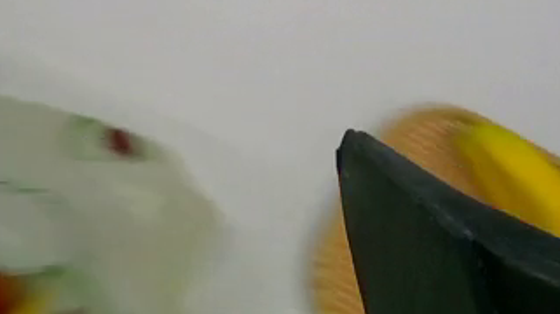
what's the forward distance to the banana at (534, 178) from the fingertips along the gripper's axis

5.2 inches

Would the gripper have to move left or right to meet the banana at (534, 178)?

Right

